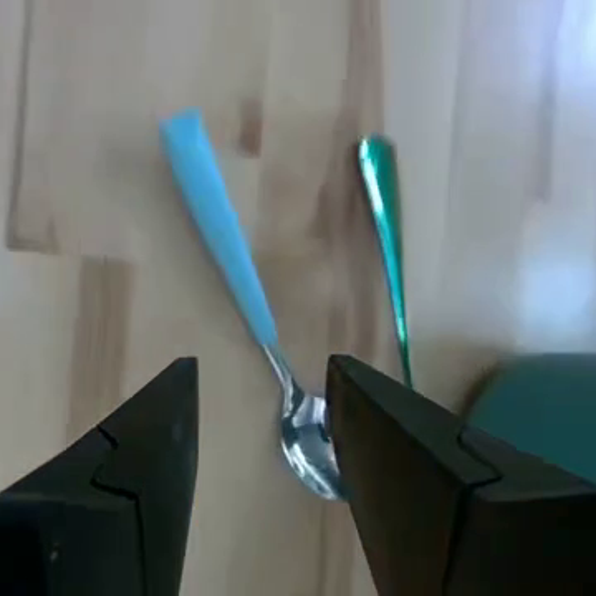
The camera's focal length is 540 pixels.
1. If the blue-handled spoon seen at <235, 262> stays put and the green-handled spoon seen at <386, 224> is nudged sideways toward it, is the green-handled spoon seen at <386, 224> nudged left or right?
left
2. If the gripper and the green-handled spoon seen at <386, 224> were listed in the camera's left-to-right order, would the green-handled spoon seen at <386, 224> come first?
no
